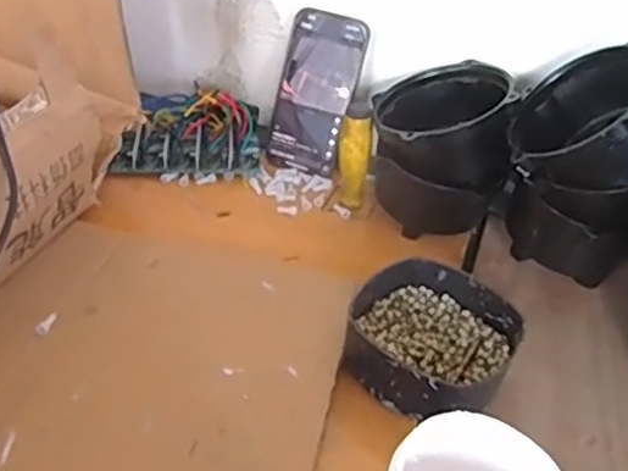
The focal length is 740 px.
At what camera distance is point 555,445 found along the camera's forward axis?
555 mm

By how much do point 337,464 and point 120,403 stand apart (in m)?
0.16

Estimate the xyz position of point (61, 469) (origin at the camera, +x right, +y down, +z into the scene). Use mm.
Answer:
(-162, 150, 474)

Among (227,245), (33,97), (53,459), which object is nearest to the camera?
(53,459)

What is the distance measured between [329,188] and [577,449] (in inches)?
13.49

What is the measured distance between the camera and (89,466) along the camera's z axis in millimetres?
476

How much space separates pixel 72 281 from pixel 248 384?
7.11 inches

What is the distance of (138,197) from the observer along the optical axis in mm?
722

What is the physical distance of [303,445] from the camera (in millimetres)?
505

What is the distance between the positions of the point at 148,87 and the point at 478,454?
62.3 cm

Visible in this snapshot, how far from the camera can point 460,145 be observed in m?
0.65

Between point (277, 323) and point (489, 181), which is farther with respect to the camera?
point (489, 181)

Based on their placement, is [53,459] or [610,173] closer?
[53,459]

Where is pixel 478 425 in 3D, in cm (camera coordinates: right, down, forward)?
(9.1, 10.5, 42.2)

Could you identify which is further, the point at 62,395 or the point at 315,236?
the point at 315,236

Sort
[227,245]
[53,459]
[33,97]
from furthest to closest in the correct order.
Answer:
[227,245] > [33,97] > [53,459]

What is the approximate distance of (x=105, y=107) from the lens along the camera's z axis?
69.8 cm

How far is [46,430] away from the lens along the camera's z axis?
0.50 m

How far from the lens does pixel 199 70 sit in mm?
841

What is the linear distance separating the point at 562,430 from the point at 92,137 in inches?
17.36

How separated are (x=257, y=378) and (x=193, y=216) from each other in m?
0.22

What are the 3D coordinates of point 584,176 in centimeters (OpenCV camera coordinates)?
(21.5, -4.8, 60.3)

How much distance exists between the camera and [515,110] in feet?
2.13
